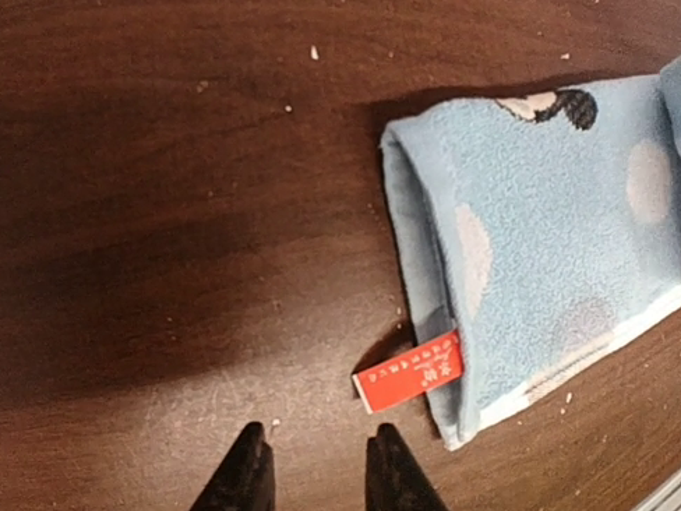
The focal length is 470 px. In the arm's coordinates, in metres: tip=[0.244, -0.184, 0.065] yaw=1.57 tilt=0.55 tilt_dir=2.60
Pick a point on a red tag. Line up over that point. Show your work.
Red tag: pixel (431, 365)
Spot straight below the gripper: (266, 368)
Offset right in the picture ≈ 0.055 m
Offset up in the picture ≈ 0.000 m
Picture right, in the arm's axes = (cos(yaw), sin(yaw)) = (cos(1.57), sin(1.57)) = (0.001, 1.000)
Picture up, in the arm's axes = (-sin(yaw), cos(yaw)) = (-1.000, 0.001)
Move = offset right × picture right + offset up × picture up = 0.055 × (0.001, 1.000) + 0.000 × (-1.000, 0.001) = (0.000, 0.055) m
New position = tip + move = (0.244, -0.184) + (0.000, 0.055) = (0.244, -0.129) m
Length of the move = √(0.000² + 0.055²) = 0.055 m
Lined up already (within 0.02 m)? 0.055 ≥ 0.02, so no
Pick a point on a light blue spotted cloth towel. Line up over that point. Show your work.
Light blue spotted cloth towel: pixel (543, 208)
Spot straight below the gripper: (266, 368)
Offset right in the picture ≈ 0.109 m
Offset up in the picture ≈ 0.054 m
Picture right, in the arm's axes = (cos(yaw), sin(yaw)) = (cos(1.57), sin(1.57)) = (0.001, 1.000)
Picture up, in the arm's axes = (-sin(yaw), cos(yaw)) = (-1.000, 0.001)
Move = offset right × picture right + offset up × picture up = 0.109 × (0.001, 1.000) + 0.054 × (-1.000, 0.001) = (-0.054, 0.109) m
New position = tip + move = (0.244, -0.184) + (-0.054, 0.109) = (0.190, -0.075) m
Length of the move = √((-0.054)² + 0.109²) = 0.122 m
Lined up already (within 0.02 m)? 0.122 ≥ 0.02, so no
